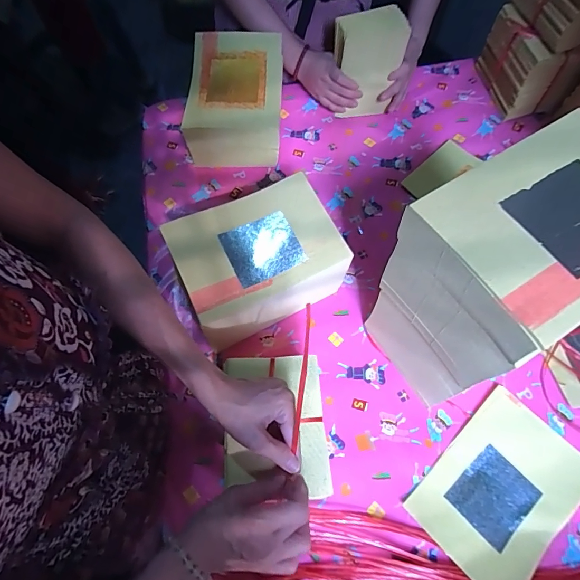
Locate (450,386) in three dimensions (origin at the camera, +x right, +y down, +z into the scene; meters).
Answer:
(0.195, 0.118, 0.477)

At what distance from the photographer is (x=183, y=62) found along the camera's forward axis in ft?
5.837

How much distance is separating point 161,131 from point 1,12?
53.94 inches

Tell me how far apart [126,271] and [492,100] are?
2.626 feet

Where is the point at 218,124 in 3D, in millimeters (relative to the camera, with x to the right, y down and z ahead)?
(-118, -271, 631)

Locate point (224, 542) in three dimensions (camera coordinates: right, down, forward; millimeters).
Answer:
(-62, 236, 359)

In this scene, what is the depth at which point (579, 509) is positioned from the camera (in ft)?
1.766

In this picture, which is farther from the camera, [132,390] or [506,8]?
[506,8]

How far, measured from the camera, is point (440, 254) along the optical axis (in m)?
0.355

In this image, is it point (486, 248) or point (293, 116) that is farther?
point (293, 116)

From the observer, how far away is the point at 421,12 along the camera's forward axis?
34.02 inches

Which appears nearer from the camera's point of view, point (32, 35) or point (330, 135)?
point (330, 135)

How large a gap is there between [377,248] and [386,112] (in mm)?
315

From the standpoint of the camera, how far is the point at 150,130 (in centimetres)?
80.0

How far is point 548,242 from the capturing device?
1.119 feet

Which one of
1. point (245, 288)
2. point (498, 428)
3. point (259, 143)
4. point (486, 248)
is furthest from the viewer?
point (259, 143)

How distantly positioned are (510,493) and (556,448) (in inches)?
3.70

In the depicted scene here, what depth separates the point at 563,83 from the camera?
0.726m

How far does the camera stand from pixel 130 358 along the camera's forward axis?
0.437m

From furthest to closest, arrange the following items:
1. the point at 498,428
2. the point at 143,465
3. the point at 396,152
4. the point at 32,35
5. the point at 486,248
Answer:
the point at 32,35 > the point at 396,152 > the point at 498,428 > the point at 143,465 > the point at 486,248

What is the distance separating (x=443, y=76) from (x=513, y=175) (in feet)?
1.952

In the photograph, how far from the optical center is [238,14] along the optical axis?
750mm

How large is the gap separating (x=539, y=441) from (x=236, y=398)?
1.507 feet
